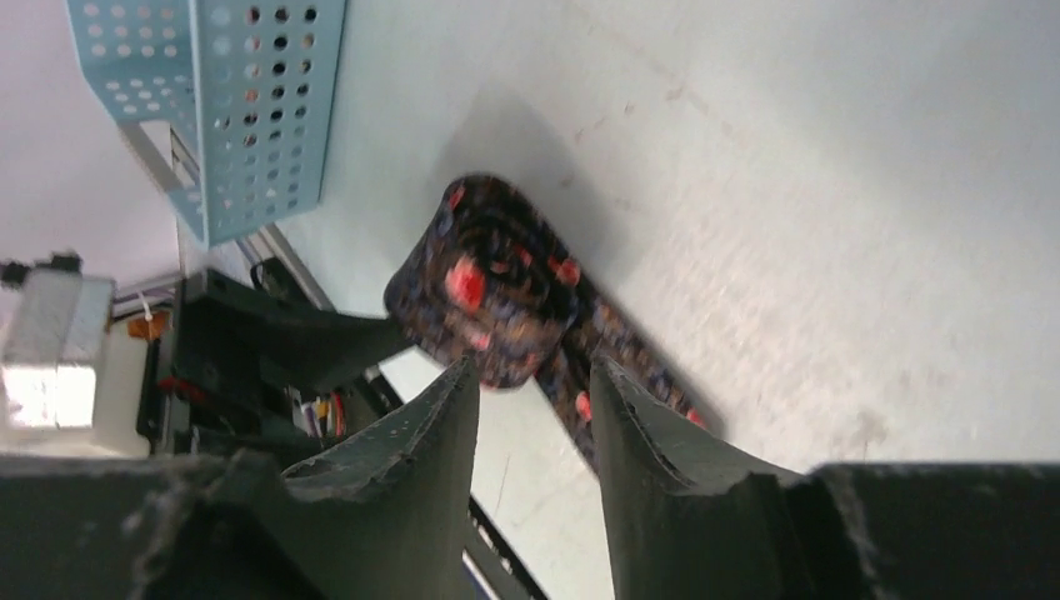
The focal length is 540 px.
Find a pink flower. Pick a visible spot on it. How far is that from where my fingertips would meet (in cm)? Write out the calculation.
Where the fingertips would meet: pixel (531, 365), depth ≈ 14.9 cm
Pink flower: pixel (465, 280), depth ≈ 22.1 cm
Forward = object depth − fingertip depth = 22.1 − 14.9 = 7.2 cm
Right of the fingertips ≈ -2.7 cm
Down from the fingertips ≈ -2.6 cm
Distance = √(forward² + right² + down²) = √(7.2² + (-2.7)² + (-2.6)²) = 8.1 cm
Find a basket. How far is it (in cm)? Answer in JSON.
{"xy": [219, 68], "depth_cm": 26.9}
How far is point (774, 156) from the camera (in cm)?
17.9
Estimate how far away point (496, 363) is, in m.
0.241
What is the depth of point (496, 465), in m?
0.358
